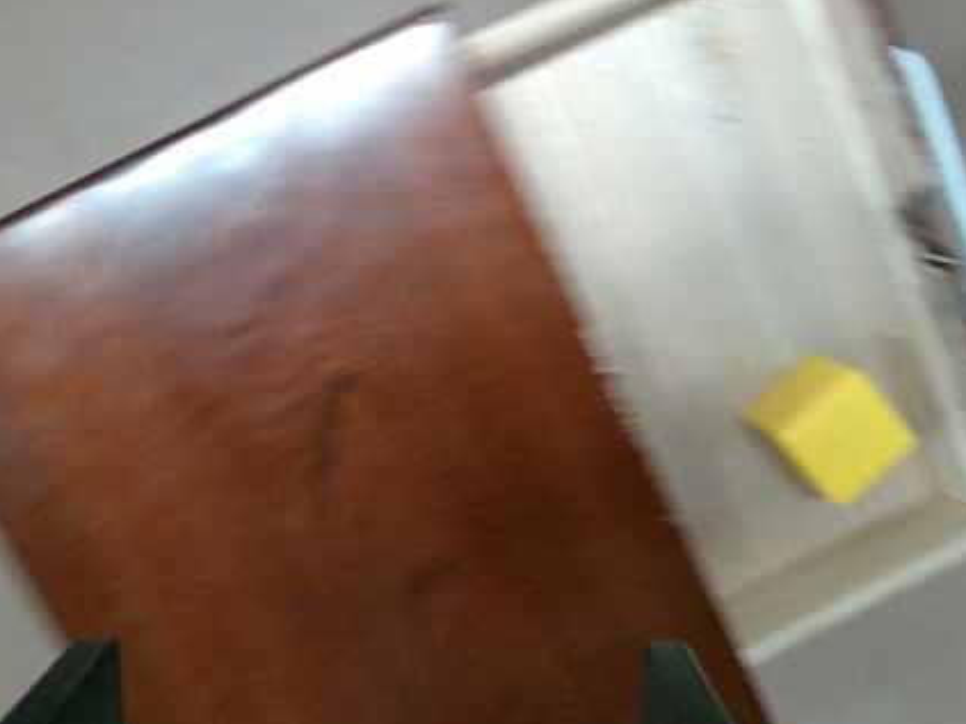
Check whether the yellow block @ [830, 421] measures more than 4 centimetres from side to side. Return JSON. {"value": true}
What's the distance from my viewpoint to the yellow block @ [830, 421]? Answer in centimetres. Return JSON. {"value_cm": 42.2}
